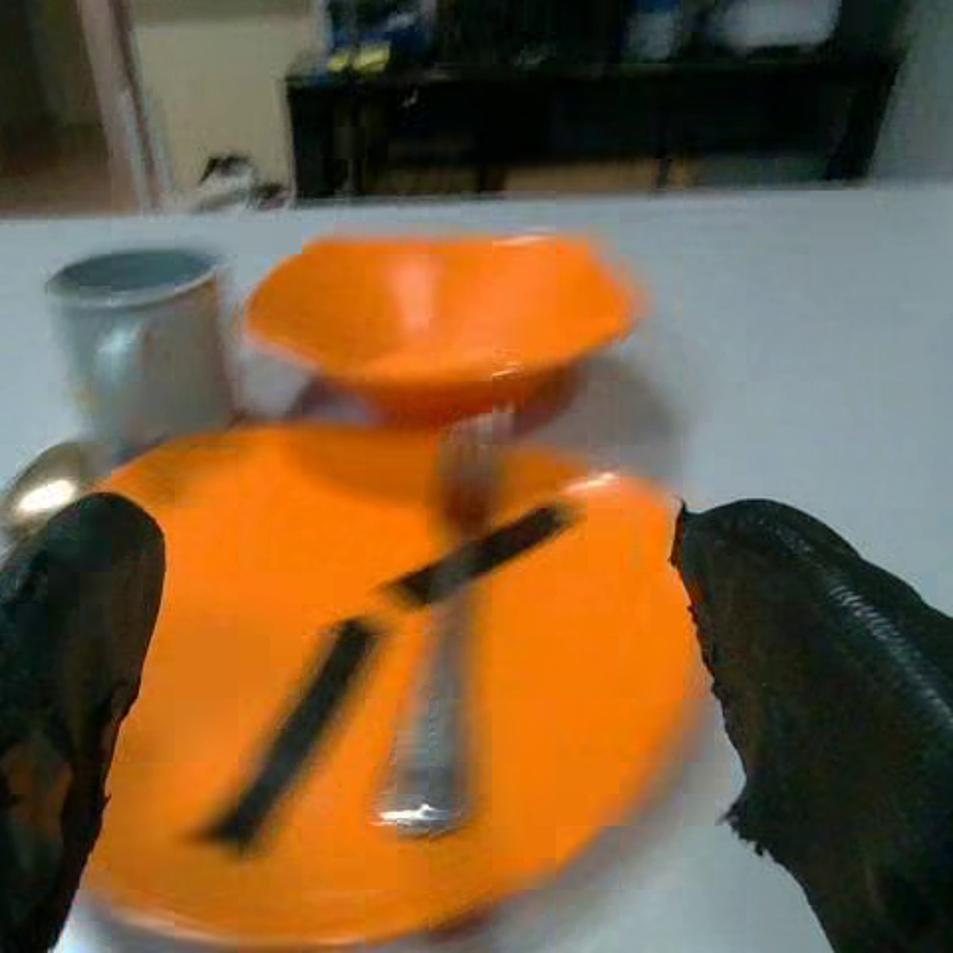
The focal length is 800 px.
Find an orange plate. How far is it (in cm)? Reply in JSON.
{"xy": [441, 328], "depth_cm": 44.3}
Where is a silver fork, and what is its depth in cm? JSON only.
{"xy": [425, 795], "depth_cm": 20.1}
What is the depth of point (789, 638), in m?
0.08
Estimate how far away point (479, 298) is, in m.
0.45
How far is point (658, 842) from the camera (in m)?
0.19
